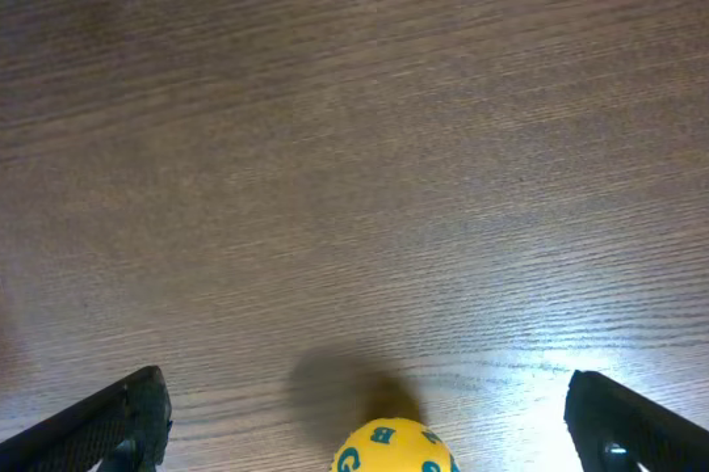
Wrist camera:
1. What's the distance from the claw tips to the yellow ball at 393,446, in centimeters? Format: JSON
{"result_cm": 11.6}
